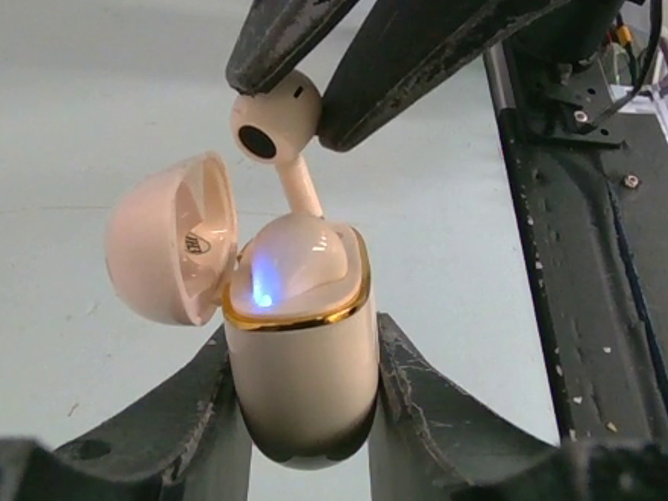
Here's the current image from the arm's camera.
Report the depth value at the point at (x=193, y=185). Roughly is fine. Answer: Approx. 4 inches.
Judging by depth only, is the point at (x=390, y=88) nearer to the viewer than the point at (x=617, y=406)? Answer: Yes.
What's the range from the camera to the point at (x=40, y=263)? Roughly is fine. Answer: Approx. 14 inches.
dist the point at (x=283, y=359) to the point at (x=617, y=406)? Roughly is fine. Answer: Approx. 12 inches.
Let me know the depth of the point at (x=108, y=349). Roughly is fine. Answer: Approx. 13 inches.
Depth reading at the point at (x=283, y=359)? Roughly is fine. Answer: Approx. 4 inches.
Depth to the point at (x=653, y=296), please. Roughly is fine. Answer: Approx. 15 inches.
